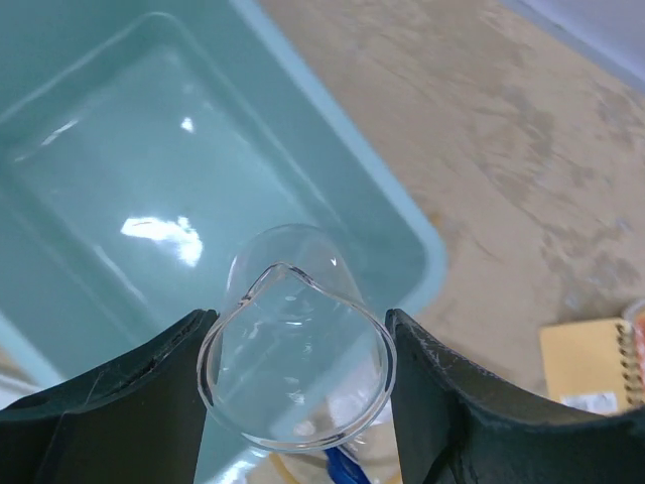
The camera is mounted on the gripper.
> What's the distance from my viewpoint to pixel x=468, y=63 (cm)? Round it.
Around 42cm.
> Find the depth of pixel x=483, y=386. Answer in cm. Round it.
8cm, roughly.
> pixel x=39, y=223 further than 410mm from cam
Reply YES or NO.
NO
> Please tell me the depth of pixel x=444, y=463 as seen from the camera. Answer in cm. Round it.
Depth: 7cm.
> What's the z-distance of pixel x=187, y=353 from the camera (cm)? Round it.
Approximately 11cm.
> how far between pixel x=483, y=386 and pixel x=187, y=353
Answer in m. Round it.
Estimated: 0.07m.
